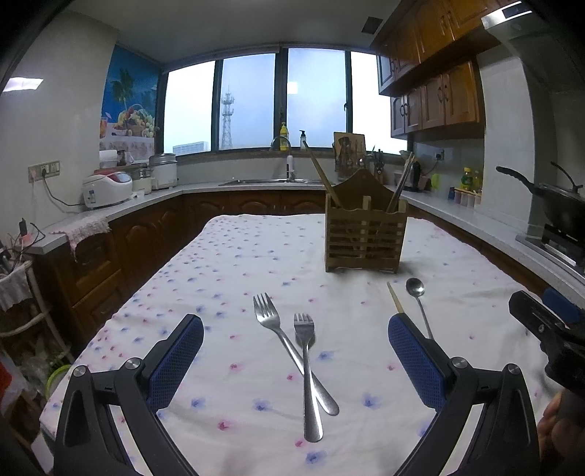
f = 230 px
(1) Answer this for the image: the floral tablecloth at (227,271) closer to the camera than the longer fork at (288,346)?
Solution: no
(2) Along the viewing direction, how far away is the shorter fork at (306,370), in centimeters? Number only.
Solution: 20.4
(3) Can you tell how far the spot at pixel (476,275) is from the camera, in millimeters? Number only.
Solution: 370
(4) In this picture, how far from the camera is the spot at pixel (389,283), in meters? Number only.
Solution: 0.363
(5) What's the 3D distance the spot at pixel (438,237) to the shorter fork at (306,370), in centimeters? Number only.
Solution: 60.3
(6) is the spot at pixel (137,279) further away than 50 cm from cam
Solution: yes
